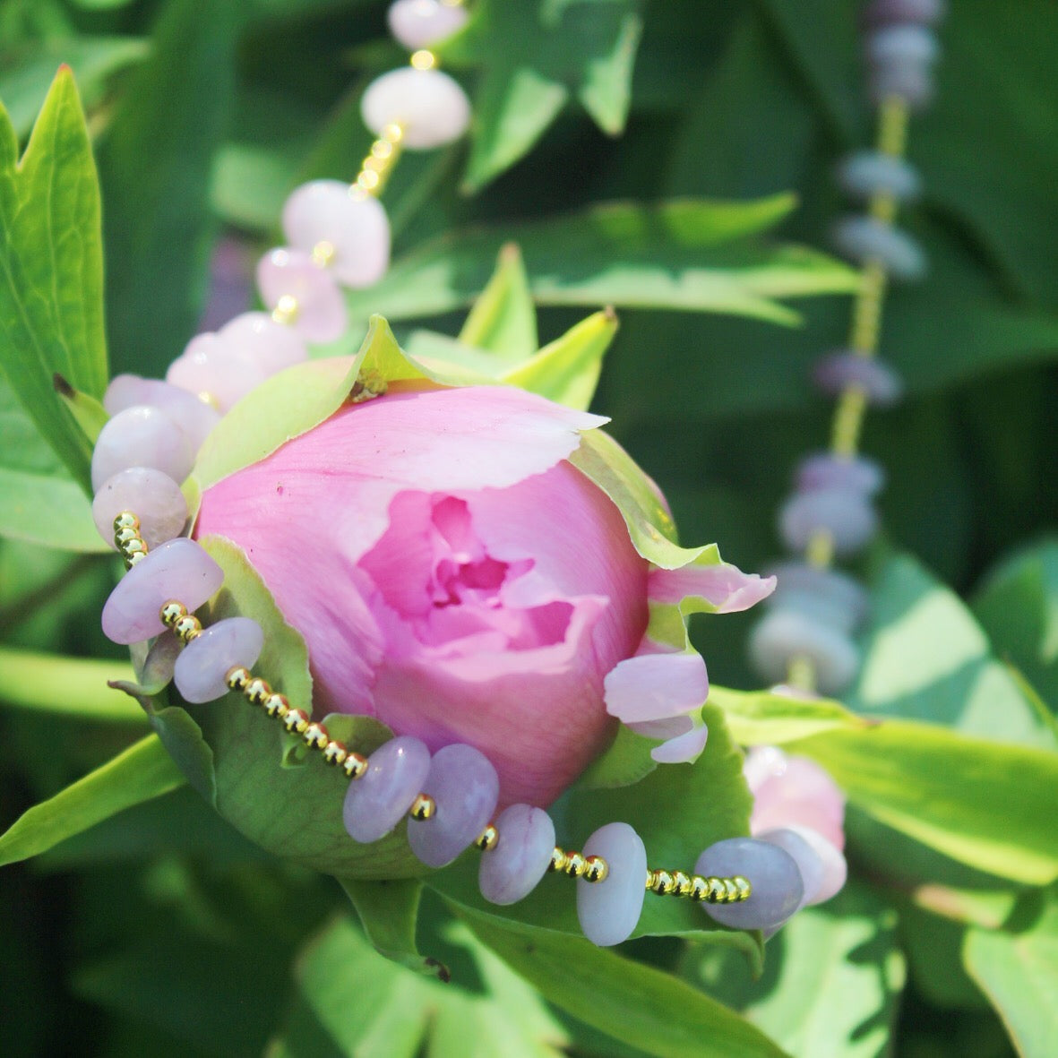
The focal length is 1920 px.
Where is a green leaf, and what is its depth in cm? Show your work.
Position in the image: (621, 262)
Endpoints: (346, 292), (846, 267)
Apparent span = √((846 − 346)² + (292 − 267)²) = 501 px
True span ≈ 5.2 cm
Depth = focal length × true span / apparent span = 1920 × 5.2 / 501 = 19.9 cm
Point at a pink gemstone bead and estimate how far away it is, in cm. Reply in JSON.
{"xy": [159, 589], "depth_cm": 13.5}
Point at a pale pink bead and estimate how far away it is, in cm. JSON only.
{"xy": [167, 401], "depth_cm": 15.2}
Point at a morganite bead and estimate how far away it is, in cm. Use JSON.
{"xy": [615, 889], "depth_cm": 13.6}
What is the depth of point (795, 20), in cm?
22.9
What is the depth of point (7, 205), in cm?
14.7
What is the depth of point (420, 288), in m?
0.200
